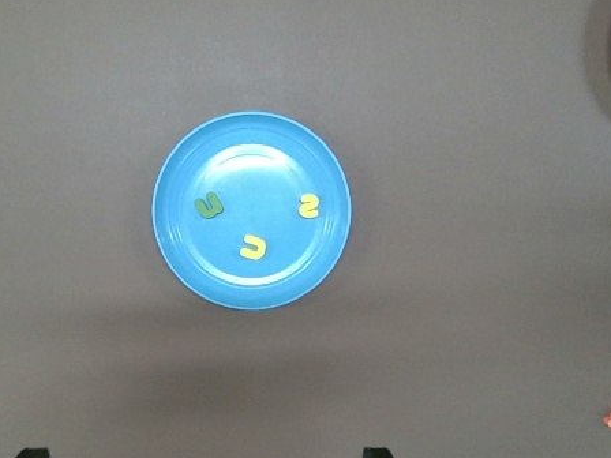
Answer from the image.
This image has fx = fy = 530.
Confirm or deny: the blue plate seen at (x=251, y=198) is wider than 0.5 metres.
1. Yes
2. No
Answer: 2
